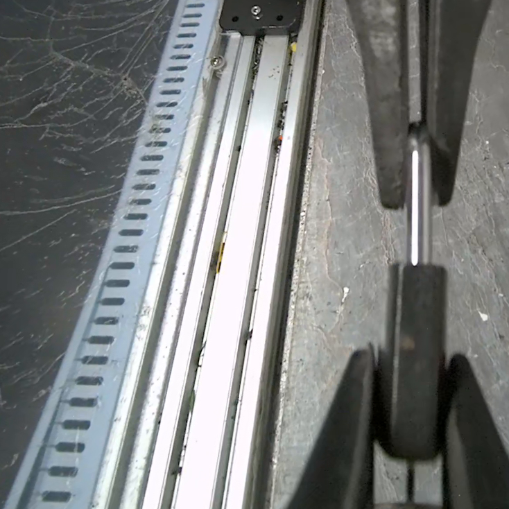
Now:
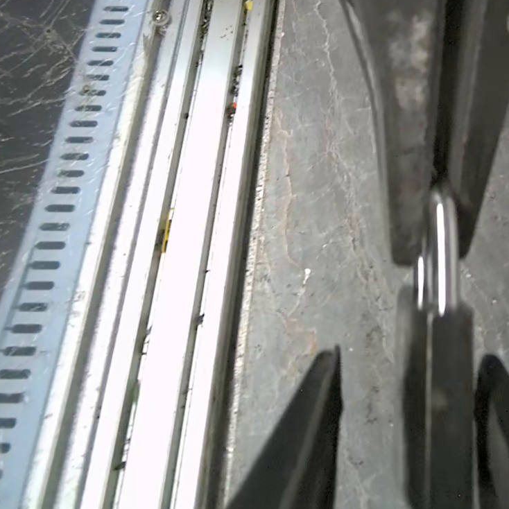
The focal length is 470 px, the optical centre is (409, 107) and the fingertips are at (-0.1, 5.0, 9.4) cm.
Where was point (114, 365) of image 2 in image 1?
[173, 375]
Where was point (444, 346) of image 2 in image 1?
[413, 293]
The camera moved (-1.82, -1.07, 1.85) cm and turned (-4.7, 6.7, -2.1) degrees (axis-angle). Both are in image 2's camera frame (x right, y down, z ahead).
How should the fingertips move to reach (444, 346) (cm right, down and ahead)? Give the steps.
Match in image 1: (413, 293)
Lens distortion: small
Corrected for the turn = (413, 293) rotated by (4.7, -6.7, 2.1) degrees = (352, 250)
Parallax in y = 250 - 346 = -96 px
Pixels from centre = 250 - 107 = 143 px
Depth = (focal length * move down - pixels from centre * move ahead) / parallax = (470 * (-1.07) - 143 * 1.85) / (-96) = (-502.9 - 264.55) / (-96) = -767.45 / (-96) = 8.0 cm
Right of the camera ~ 0.6 cm
Down from the camera ~ 3.8 cm
Offset = (right, down, depth) - fingertips = (0.6, 3.8, 8.0) - (-0.1, 5.0, 9.4) = (0.7, -1.2, -1.4) cm
Between the fingers? maybe
